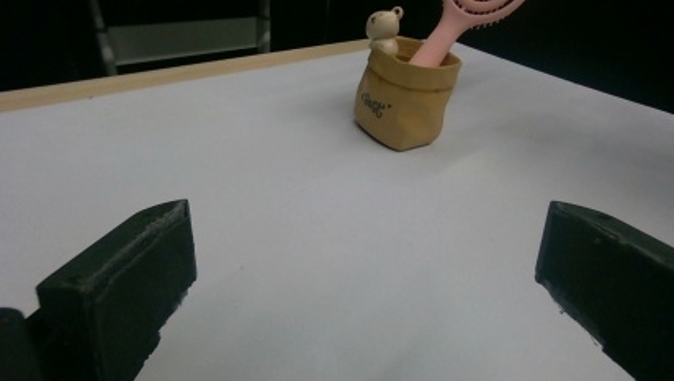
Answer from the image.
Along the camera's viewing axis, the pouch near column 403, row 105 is 29.0 centimeters out.
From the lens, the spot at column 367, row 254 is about 22.1 centimeters away.
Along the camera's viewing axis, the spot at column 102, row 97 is 32.9 centimeters out.
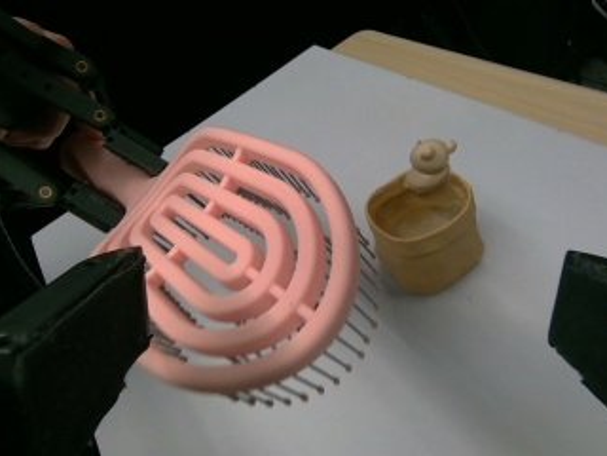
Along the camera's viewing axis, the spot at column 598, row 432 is 24.2 centimeters out.
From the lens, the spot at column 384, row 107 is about 49.4 centimeters away.
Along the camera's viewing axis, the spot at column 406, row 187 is 31.9 centimeters out.
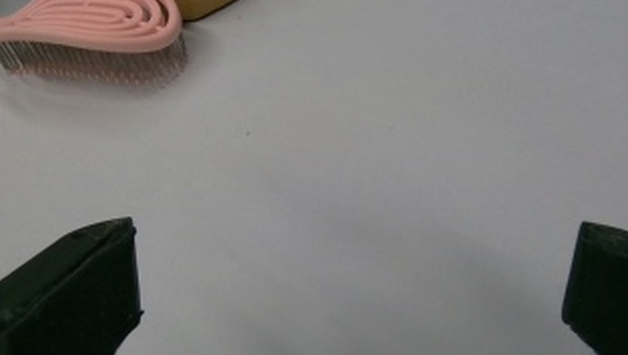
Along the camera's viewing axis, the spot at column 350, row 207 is 18.0 centimeters out.
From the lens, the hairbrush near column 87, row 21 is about 24.7 centimeters away.
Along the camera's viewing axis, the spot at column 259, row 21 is 27.9 centimeters out.
